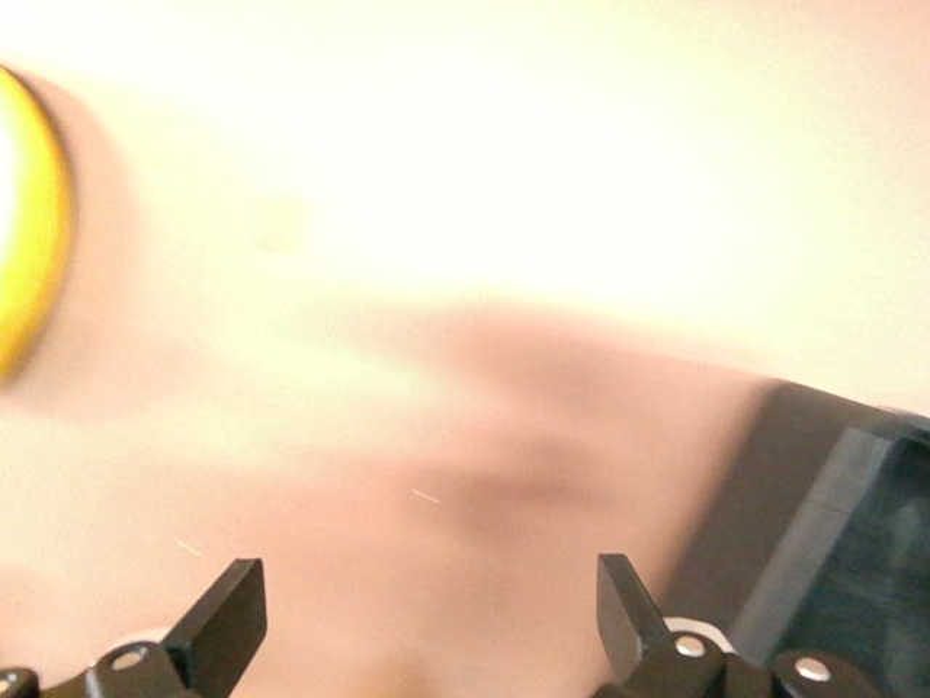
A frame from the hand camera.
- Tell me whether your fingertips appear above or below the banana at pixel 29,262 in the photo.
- Below.
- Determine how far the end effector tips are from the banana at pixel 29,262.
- 27.3 cm.
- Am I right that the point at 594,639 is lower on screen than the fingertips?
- Yes.
